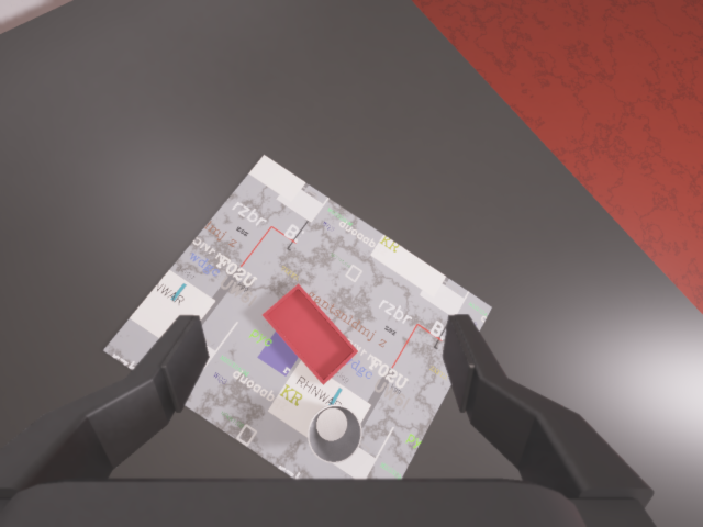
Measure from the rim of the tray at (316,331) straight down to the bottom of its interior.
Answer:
approximately 8 mm
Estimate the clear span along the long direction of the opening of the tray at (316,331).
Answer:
approximately 84 mm
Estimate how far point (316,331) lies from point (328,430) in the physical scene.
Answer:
approximately 95 mm
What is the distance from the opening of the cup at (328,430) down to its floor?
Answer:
approximately 34 mm
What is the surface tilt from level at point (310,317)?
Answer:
approximately 0°
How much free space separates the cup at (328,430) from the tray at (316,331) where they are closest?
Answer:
approximately 19 mm
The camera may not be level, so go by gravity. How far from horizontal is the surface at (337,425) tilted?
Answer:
approximately 0°
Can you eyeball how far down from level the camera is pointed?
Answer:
approximately 76°
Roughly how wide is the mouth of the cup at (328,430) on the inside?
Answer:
approximately 45 mm
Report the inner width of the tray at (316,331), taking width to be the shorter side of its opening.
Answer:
approximately 40 mm
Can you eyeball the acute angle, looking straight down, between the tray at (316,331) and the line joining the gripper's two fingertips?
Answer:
approximately 48°
